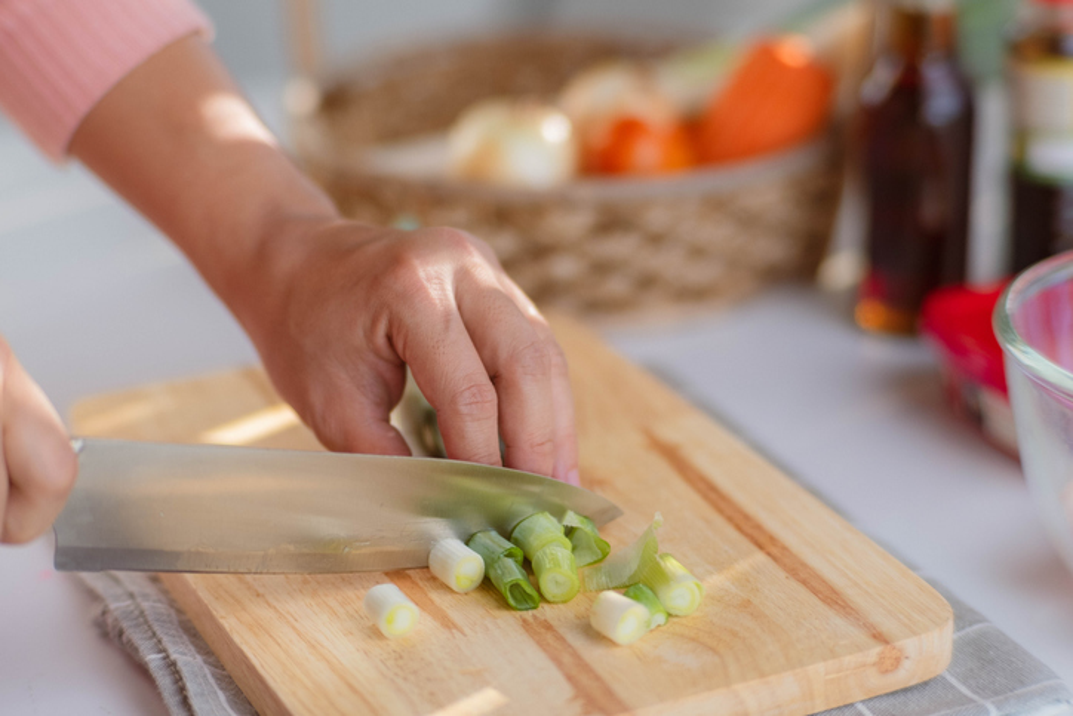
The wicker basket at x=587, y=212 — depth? 36.6 inches
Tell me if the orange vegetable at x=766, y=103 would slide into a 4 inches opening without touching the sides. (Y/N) Y
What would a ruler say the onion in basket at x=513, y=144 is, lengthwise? 2.8 inches
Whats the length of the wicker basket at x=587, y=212 11.5 inches
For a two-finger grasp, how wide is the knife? 1.8 inches
